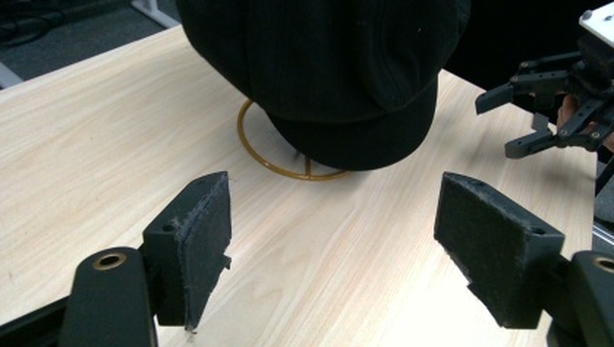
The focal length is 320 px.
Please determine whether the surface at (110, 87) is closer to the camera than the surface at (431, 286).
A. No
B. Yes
A.
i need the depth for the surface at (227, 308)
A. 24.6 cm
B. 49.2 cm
A.
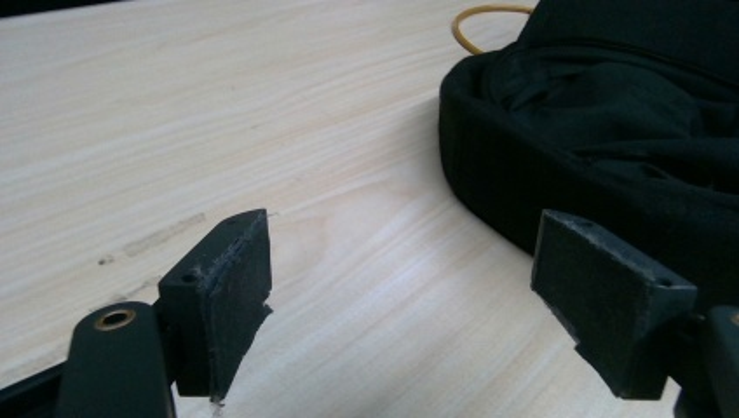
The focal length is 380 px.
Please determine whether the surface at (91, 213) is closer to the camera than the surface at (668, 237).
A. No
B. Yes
A.
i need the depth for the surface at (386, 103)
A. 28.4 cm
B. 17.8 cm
A.
